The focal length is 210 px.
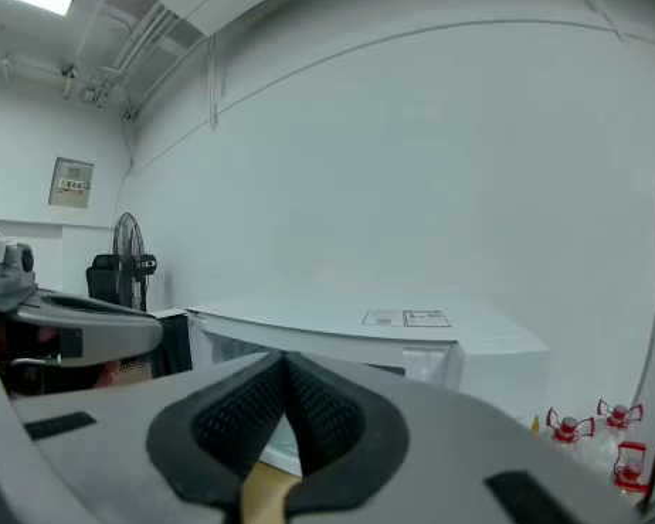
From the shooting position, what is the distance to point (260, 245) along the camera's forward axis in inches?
40.89

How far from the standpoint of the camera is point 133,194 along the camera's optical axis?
1.66 metres

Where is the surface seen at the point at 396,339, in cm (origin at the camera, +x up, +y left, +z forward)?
(-6.9, -6.2, 18.9)

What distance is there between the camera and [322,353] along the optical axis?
215mm

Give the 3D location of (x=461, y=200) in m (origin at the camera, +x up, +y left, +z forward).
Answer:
(0.210, -0.487, 0.709)

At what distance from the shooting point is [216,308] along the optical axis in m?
0.29

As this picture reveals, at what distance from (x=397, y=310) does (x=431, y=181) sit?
65.9 centimetres

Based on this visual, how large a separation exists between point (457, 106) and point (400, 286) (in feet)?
2.43

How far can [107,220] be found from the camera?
1597mm

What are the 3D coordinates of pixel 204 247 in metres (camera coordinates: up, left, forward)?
(0.085, 0.769, 1.203)

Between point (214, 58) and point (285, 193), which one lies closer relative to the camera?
point (285, 193)

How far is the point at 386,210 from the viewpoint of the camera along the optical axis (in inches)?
32.02

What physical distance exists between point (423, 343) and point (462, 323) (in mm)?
59

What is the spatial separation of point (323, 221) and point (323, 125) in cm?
46.3

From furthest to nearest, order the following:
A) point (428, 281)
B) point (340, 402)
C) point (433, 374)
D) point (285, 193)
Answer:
point (285, 193) > point (428, 281) > point (433, 374) > point (340, 402)

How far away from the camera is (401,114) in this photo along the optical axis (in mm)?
759

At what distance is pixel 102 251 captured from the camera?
5.206ft

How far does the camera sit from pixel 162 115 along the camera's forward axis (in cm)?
145.2

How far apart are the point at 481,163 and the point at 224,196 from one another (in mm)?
1260

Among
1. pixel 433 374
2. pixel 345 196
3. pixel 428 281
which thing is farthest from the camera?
pixel 345 196

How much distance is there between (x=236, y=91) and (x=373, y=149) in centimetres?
108.8

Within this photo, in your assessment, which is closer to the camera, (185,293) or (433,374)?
(433,374)

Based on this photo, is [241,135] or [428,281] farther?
[241,135]
